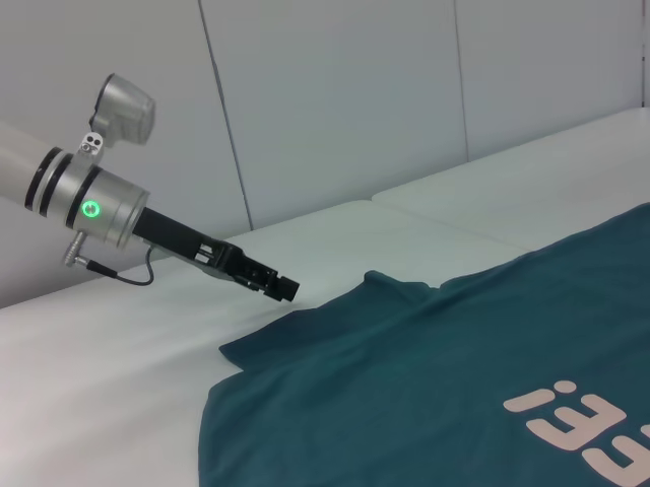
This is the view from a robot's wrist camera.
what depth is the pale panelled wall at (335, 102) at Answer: 35.5 in
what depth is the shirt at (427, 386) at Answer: 17.1 in
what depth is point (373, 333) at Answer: 20.4 in
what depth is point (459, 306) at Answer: 21.2 in
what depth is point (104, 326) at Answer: 25.6 in
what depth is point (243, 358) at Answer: 20.5 in
